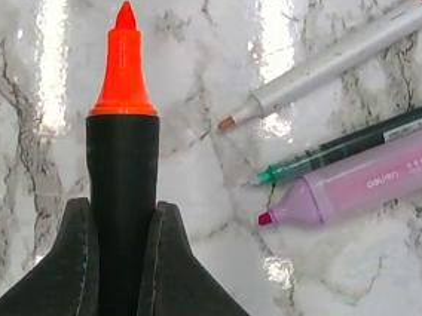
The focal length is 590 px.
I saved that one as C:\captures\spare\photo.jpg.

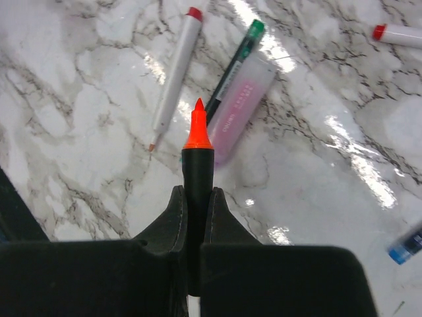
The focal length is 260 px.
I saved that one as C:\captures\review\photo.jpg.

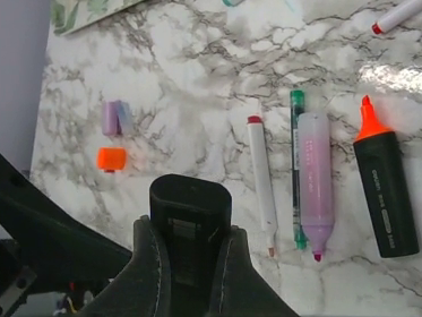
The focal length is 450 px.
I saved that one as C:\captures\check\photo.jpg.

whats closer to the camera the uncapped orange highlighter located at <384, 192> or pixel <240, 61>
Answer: The uncapped orange highlighter located at <384, 192> is nearer.
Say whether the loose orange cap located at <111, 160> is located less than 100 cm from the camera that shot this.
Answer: yes
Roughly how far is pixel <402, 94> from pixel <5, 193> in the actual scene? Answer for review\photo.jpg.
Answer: I'd say 37.5 cm.
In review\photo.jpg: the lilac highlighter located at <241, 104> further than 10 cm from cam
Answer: yes
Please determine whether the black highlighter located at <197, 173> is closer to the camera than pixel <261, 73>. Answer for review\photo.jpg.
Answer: yes
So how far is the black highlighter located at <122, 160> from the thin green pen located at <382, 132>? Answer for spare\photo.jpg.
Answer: Approximately 16.5 cm.
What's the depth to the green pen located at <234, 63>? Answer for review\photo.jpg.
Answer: The depth is 18.0 cm.
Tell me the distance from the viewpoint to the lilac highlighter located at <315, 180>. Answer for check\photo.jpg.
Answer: It's about 30.0 cm away.
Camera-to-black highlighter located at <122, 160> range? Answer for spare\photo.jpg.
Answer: The camera is 12.6 cm from the black highlighter located at <122, 160>.
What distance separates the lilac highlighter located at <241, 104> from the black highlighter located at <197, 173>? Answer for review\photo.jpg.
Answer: Best guess: 7.3 cm.
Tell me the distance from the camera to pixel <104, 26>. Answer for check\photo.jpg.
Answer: Around 59.9 cm.
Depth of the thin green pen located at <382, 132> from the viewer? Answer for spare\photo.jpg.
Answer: Roughly 26.2 cm.
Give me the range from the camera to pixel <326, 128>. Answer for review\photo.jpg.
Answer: Roughly 17.9 cm.
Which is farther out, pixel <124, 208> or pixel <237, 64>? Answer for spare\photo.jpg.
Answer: My answer is pixel <237, 64>.
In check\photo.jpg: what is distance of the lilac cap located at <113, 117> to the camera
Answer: I'd estimate 54.5 cm.
